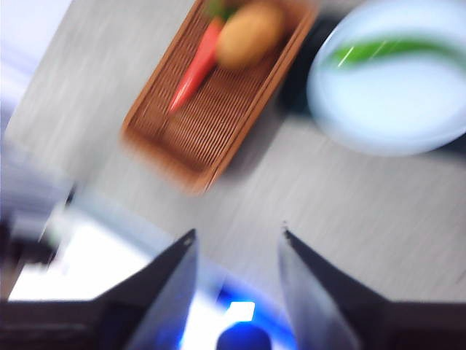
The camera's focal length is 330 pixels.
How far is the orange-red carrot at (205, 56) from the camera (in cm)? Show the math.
Physical size ≈ 13.3 cm
Opposite edges: (180, 105), (223, 22)
Apparent size = sqrt((223 - 180)^2 + (105 - 22)^2) = 93 px
Depth = focal length * physical size / apparent size = 330 * 13.3 / 93 = 47.2 cm
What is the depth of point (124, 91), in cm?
59.9
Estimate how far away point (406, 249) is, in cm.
34.5
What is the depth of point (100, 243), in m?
0.531
